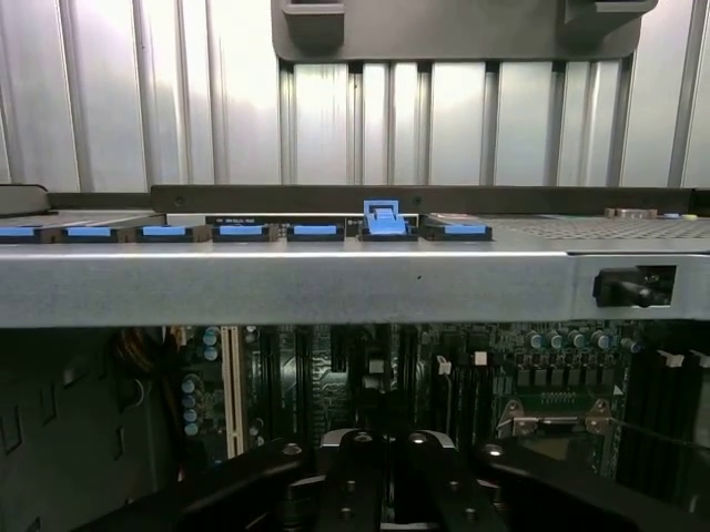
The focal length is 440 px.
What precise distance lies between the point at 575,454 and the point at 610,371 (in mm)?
60

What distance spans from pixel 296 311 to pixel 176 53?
0.214 metres

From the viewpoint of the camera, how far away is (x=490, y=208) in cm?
25.1

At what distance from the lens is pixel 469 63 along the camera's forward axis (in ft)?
0.829

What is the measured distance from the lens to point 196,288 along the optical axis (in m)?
0.098

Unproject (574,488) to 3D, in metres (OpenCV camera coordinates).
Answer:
(0.044, 0.043, 0.086)

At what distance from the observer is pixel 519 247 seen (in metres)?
0.108

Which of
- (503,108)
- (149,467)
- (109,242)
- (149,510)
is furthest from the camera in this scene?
(503,108)

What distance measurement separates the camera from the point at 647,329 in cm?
26.4

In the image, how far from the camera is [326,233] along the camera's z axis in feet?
0.385

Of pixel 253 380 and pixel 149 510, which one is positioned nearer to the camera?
pixel 149 510

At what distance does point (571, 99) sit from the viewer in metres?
0.258

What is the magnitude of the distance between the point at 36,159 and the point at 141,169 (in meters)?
0.060

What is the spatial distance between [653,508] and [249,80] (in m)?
0.256

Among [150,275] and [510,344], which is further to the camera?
[510,344]

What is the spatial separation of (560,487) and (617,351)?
0.217m

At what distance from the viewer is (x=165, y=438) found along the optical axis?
0.835 ft

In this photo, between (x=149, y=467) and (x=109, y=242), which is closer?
(x=109, y=242)

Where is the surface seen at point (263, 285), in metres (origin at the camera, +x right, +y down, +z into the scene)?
(-0.020, 0.003, 0.099)

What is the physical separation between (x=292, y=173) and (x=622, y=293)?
19.6 centimetres

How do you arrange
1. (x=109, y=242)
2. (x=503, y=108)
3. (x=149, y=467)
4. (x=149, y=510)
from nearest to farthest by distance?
(x=149, y=510), (x=109, y=242), (x=149, y=467), (x=503, y=108)

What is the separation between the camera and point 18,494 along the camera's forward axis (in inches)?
5.52

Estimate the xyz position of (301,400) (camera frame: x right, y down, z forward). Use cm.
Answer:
(-3.2, 7.8, 26.5)
